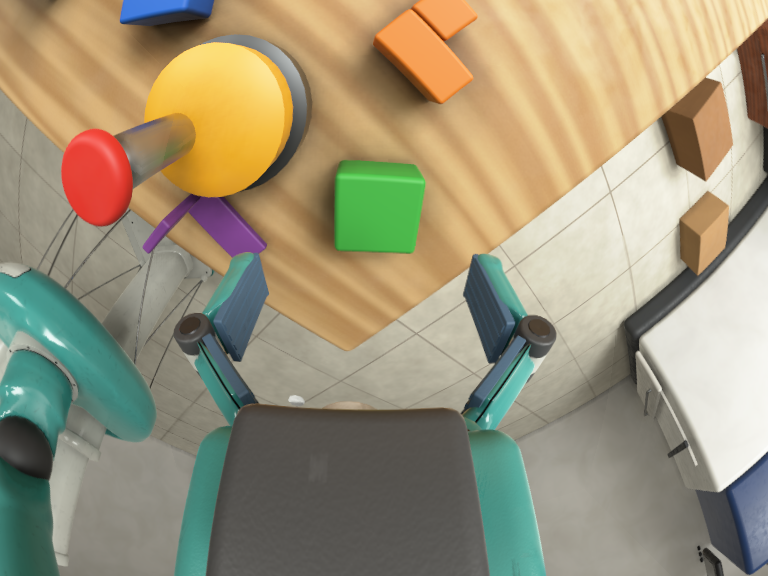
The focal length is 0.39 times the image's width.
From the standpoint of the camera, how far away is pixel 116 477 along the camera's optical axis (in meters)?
1.91

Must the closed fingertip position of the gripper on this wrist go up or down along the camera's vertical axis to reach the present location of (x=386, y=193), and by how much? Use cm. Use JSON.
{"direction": "up", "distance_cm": 5.5}

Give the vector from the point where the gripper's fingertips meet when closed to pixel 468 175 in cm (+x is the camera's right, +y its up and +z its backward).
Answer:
(7.7, 8.4, -8.5)

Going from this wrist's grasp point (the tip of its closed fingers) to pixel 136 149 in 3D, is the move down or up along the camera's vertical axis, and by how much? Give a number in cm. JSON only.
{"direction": "up", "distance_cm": 4.3}

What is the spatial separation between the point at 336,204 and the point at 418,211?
5.6cm

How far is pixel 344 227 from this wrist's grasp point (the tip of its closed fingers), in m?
0.08

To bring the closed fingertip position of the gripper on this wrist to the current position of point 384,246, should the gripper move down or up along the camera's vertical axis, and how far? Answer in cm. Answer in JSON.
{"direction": "up", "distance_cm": 2.3}

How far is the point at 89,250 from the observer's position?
101.0cm

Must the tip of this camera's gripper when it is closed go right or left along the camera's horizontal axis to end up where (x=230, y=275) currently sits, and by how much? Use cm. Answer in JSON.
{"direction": "left", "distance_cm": 5.5}

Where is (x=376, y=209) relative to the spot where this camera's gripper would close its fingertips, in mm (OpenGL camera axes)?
(4, 46, -58)

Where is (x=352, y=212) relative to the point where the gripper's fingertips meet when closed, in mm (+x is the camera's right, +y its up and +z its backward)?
(-13, 44, -59)

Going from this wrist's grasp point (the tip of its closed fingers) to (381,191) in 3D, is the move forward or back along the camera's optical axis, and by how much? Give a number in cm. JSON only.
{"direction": "forward", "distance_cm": 5.0}

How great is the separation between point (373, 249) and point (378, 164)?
0.204 ft

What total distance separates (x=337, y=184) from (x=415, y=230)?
0.208ft

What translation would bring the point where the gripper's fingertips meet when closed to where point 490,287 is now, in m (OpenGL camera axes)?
(0.050, -0.007, 0.025)

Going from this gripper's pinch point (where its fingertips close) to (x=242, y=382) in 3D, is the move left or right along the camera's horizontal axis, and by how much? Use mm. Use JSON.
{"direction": "left", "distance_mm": 32}

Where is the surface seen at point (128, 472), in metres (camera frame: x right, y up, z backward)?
(-3.005, -2.170, -2.071)

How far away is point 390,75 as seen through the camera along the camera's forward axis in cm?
16.9

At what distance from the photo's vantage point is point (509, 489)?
0.04 metres

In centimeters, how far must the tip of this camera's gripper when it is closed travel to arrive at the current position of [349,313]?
17.9
